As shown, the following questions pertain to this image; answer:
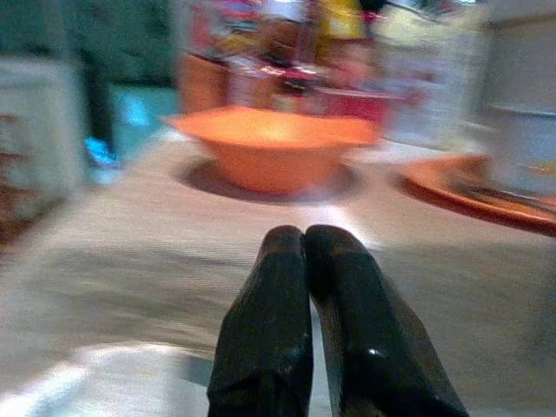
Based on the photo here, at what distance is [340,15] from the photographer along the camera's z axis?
60.0cm

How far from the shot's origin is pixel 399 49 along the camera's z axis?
56.7cm

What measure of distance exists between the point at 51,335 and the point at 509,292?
34.8 cm

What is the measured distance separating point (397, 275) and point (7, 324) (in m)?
0.267

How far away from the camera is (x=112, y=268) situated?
0.766 feet

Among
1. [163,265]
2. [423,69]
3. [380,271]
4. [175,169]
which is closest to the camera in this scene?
[380,271]

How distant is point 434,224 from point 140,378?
0.258 m

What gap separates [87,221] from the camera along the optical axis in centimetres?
26.1

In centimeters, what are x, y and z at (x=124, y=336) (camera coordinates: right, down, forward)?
(-11.2, 9.2, 25.2)

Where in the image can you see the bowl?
(274, 148)

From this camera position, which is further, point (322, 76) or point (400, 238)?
point (322, 76)

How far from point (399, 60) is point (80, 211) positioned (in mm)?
520

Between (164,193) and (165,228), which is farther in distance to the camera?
(164,193)

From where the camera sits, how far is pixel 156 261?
0.775 ft

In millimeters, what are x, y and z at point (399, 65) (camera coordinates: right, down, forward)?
(194, -235, 575)

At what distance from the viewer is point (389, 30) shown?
57.5 centimetres

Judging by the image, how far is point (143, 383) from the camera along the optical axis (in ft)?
0.850

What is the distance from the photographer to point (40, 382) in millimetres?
227
